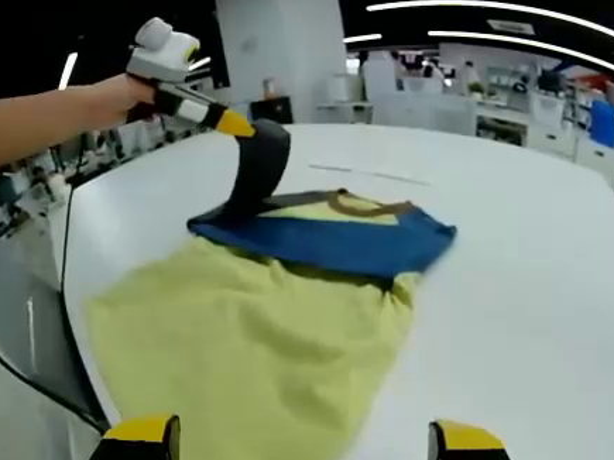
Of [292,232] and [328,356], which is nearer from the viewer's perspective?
[328,356]

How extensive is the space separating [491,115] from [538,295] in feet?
7.577

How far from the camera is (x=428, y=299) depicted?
0.808ft

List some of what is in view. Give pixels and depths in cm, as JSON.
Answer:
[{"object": "counter", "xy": [535, 301], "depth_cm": 22.0}, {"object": "shirt", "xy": [254, 359], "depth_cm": 20.9}]

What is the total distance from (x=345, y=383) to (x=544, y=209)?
45.4 cm

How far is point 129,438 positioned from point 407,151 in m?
0.782

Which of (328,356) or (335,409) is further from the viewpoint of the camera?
(328,356)

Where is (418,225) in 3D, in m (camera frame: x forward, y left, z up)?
(0.362, -0.141, 0.010)

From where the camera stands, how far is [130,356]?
0.225 m

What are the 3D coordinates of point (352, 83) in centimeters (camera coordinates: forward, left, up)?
(258.9, -42.9, 140.4)

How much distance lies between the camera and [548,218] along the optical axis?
36.3 cm

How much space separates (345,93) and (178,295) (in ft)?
8.967

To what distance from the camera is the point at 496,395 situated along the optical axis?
0.149 m

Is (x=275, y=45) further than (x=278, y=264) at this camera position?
Yes

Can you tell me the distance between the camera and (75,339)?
25.2 cm

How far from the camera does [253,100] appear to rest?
3189mm

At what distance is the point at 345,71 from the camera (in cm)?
321.2

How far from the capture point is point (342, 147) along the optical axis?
825 mm
